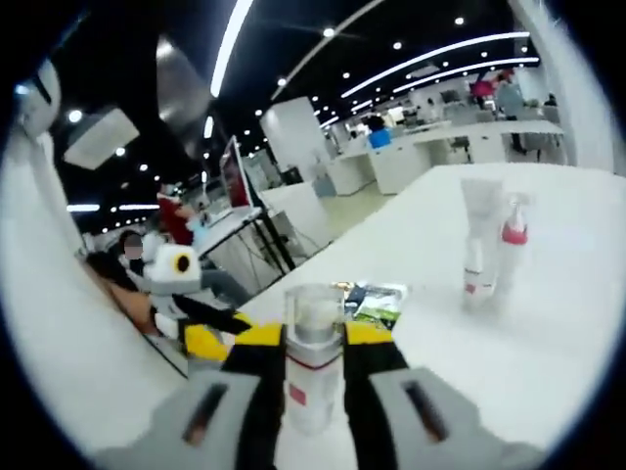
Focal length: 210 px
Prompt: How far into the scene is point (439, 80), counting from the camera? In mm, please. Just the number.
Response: 3241

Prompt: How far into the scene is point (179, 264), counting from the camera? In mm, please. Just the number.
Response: 216

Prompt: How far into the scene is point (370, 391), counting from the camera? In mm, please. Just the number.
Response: 52

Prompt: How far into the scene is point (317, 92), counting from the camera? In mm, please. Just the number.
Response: 4152

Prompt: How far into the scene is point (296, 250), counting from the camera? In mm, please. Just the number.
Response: 2229

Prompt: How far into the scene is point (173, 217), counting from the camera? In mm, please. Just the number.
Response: 1507

